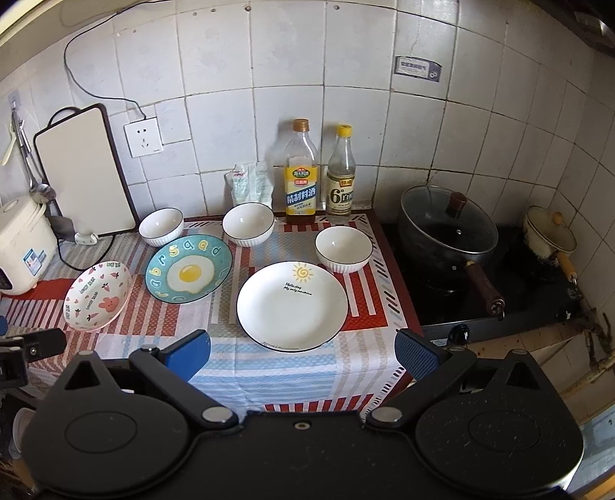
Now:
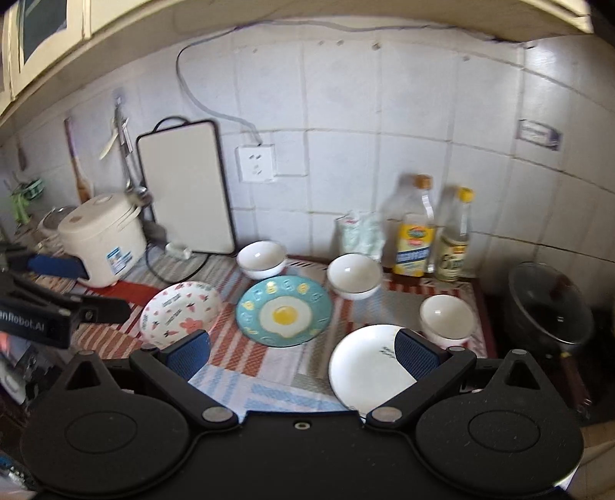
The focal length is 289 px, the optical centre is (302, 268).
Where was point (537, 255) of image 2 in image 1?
[429, 179]
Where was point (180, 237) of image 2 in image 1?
[86, 224]
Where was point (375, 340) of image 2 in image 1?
[277, 279]
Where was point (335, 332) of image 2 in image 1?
[238, 279]
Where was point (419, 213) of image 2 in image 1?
[301, 155]
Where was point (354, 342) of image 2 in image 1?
[258, 284]
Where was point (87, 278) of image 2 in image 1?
[10, 287]
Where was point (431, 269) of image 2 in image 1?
[323, 207]
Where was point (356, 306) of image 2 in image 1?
[255, 251]
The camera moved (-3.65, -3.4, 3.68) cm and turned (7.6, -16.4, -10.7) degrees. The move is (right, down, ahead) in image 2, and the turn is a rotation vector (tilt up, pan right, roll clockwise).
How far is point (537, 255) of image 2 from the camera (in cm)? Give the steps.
Match in image 1: (429, 179)
Lens distortion: too large to triangulate
Estimated depth: about 55.8 cm
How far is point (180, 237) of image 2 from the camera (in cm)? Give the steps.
Match in image 1: (86, 224)
Lens distortion: too large to triangulate
Estimated depth: about 77.4 cm
